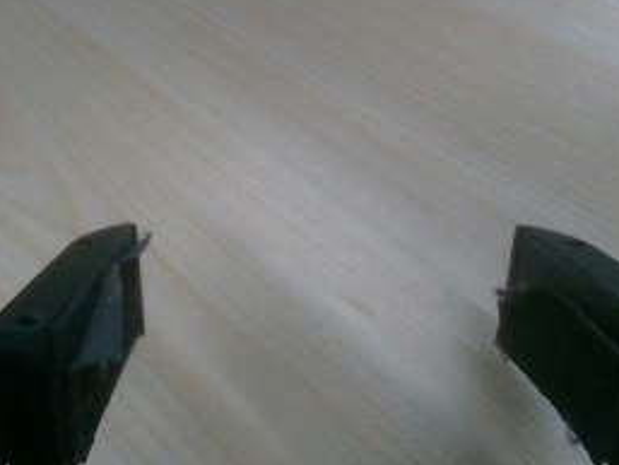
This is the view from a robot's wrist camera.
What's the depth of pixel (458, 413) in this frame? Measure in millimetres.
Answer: 115mm
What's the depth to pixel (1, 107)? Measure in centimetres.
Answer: 16.5cm
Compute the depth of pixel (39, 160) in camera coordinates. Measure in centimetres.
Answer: 15.4cm
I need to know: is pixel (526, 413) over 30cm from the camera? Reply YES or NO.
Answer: NO
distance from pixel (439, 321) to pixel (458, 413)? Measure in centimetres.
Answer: 2.0cm
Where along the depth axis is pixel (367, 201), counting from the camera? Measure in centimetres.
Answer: 13.8cm
